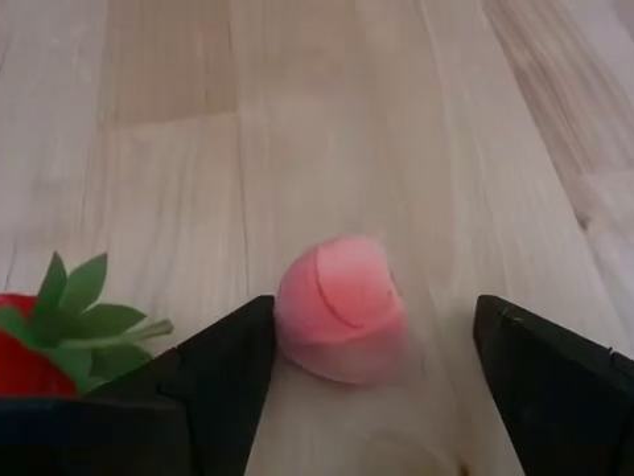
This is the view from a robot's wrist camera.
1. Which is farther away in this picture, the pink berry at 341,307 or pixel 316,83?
pixel 316,83
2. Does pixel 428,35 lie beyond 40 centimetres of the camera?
no
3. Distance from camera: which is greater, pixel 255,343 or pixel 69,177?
pixel 69,177
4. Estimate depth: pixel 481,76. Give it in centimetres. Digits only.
14.5
